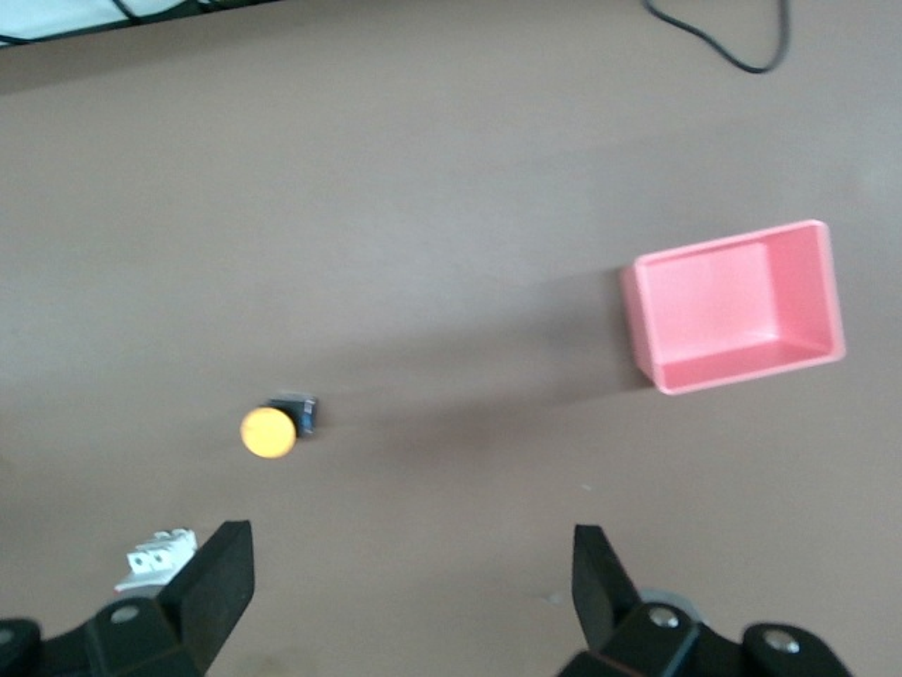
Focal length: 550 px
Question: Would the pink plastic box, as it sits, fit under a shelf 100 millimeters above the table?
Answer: Yes

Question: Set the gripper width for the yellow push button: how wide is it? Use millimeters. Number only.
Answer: 42

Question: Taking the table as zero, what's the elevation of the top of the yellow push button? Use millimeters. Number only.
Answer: 80

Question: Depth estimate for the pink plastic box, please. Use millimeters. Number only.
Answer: 485

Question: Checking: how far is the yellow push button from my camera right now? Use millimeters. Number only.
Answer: 417

